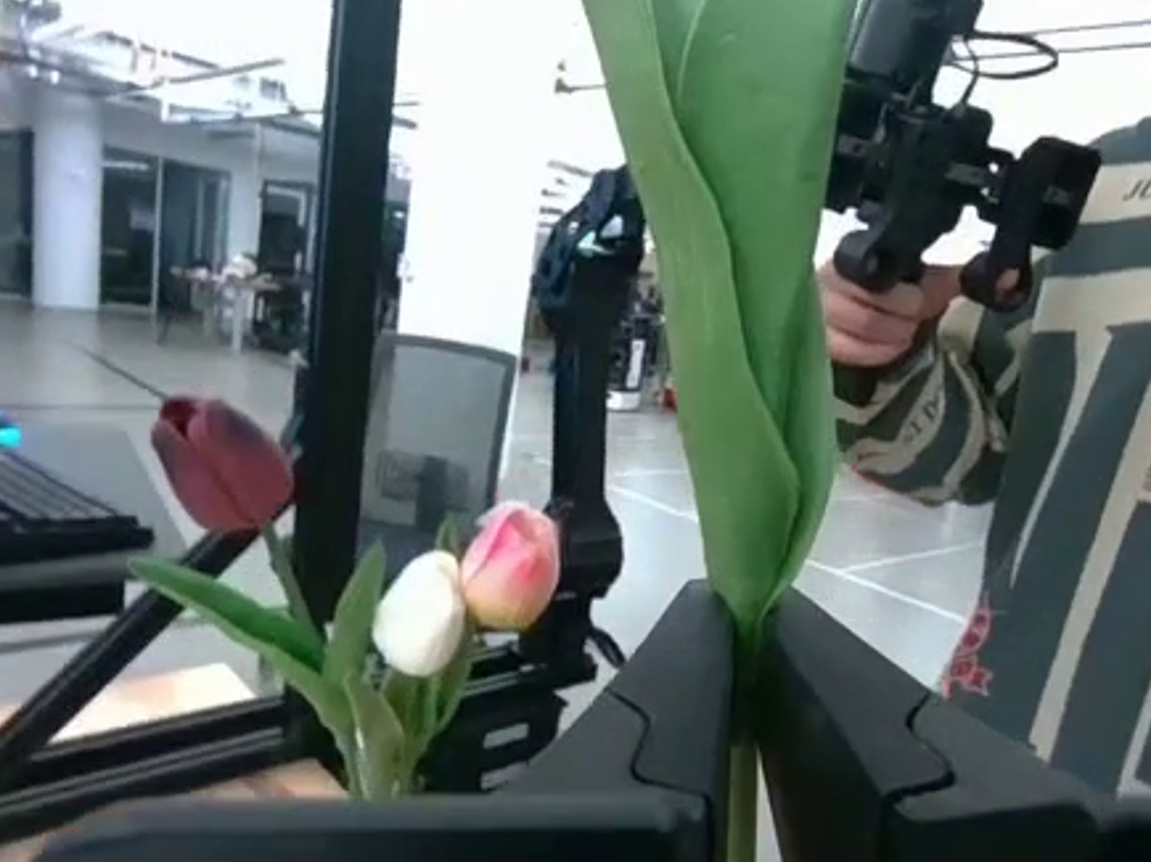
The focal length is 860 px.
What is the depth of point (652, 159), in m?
0.09
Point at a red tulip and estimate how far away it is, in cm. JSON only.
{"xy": [218, 450], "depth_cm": 26.9}
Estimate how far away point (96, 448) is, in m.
1.09
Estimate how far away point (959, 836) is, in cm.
4.8
